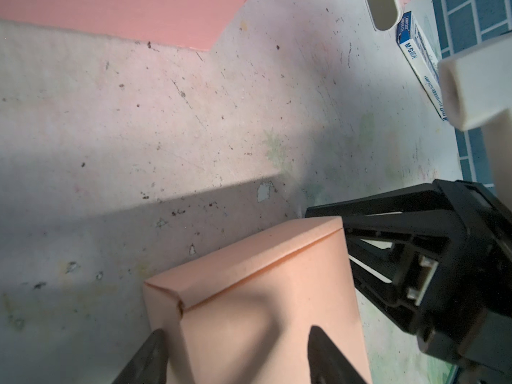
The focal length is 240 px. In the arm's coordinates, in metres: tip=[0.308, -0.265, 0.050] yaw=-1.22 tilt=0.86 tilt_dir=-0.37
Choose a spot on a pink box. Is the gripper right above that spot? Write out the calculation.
Pink box: at (169, 2)
Where the gripper would land: (233, 339)
Offset right in the image: about -0.026 m
Offset up in the image: about 0.130 m
Image right, in the arm's axes = (cos(yaw), sin(yaw)) = (cos(-1.22), sin(-1.22)) = (0.344, -0.939)
Image up, in the arm's axes = (-sin(yaw), cos(yaw)) = (0.939, 0.344)
Move = offset right * image right + offset up * image up = -0.026 * (0.344, -0.939) + 0.130 * (0.939, 0.344) = (0.113, 0.069) m
Target = tip + move = (0.308, -0.265) + (0.113, 0.069) = (0.421, -0.196) m
Length of the move = sqrt(0.113^2 + 0.069^2) = 0.132 m
Lined up (within 0.02 m)? 0.132 >= 0.02, so no
